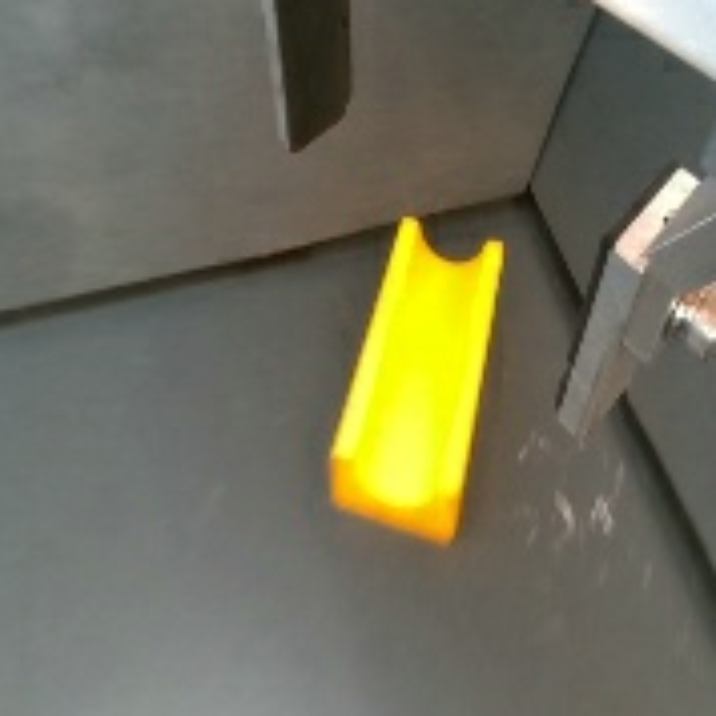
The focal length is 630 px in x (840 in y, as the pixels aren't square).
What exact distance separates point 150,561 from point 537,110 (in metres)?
0.241

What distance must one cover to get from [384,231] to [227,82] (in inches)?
3.61

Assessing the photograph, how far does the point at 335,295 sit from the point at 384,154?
0.188 ft

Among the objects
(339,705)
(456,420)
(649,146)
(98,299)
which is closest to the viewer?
(339,705)

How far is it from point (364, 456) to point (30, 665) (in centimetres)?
12.9

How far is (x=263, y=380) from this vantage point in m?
0.280

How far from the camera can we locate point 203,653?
22.4 centimetres

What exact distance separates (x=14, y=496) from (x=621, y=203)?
0.903ft

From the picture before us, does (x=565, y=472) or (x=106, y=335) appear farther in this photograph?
(x=106, y=335)

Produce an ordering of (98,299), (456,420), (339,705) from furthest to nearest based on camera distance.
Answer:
(98,299) → (456,420) → (339,705)

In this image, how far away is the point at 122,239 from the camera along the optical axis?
0.967 feet

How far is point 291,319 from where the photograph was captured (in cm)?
29.7

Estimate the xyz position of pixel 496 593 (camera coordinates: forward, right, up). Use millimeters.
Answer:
(231, 52, -66)

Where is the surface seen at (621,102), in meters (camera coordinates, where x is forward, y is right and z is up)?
(0.296, 0.127, 0.092)

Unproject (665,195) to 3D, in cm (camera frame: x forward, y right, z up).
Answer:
(10.4, 5.3, 2.1)

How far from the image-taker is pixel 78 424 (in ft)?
0.888

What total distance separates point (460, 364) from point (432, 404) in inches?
0.67

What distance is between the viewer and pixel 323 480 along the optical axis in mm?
255

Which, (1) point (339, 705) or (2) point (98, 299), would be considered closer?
(1) point (339, 705)

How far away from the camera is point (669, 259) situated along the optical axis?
0.098m

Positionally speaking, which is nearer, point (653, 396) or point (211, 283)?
point (653, 396)

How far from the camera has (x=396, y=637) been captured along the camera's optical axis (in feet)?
0.736

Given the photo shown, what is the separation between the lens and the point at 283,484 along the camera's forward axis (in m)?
0.255
